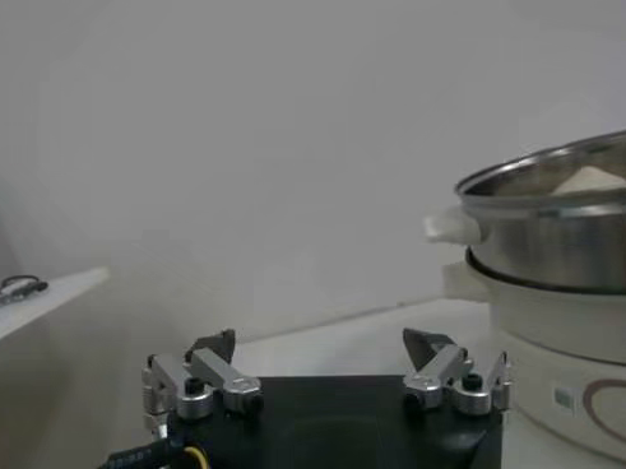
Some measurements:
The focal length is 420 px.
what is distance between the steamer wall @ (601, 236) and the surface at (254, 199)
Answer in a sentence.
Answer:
The vector from the steamer wall @ (601, 236) to the surface at (254, 199) has a length of 20.7 in.
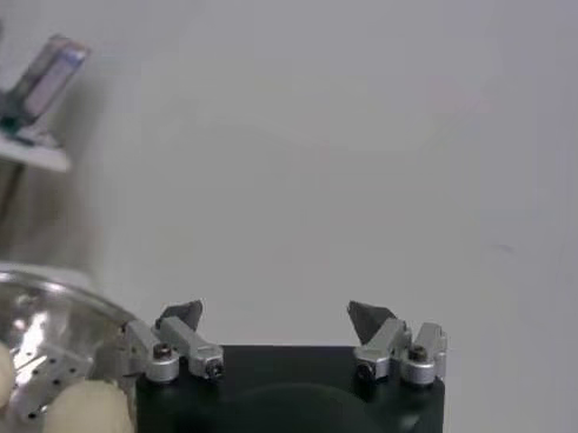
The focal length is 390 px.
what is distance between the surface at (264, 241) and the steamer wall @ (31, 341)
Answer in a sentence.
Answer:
The vector from the surface at (264, 241) to the steamer wall @ (31, 341) has a length of 12.2 in.
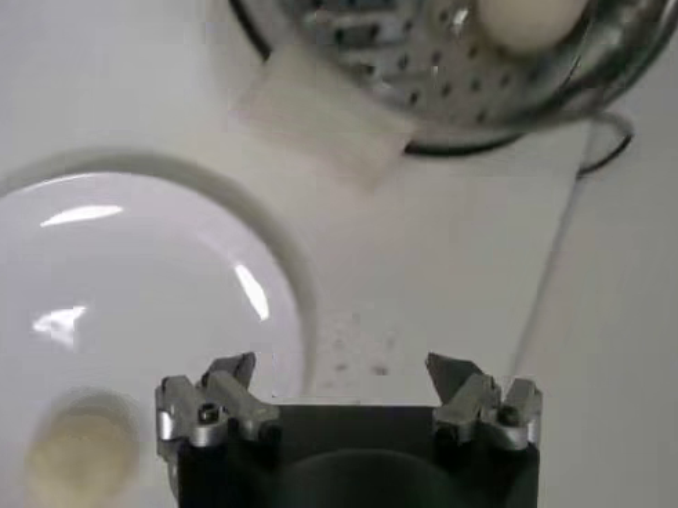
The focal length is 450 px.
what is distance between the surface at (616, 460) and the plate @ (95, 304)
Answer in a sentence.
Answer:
The vector from the surface at (616, 460) to the plate @ (95, 304) has a length of 17.5 in.
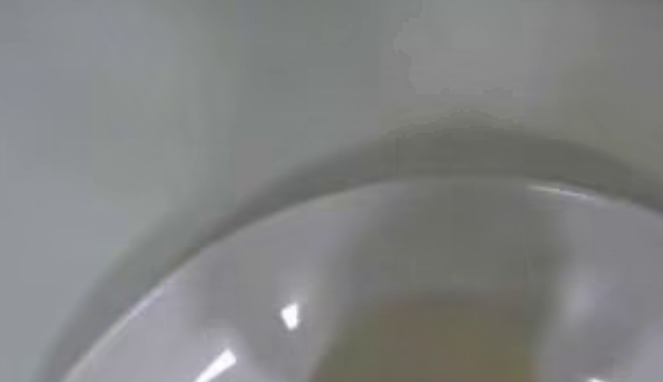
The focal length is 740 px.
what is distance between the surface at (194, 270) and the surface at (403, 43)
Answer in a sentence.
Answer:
The vector from the surface at (194, 270) to the surface at (403, 43) has a length of 4.3 in.
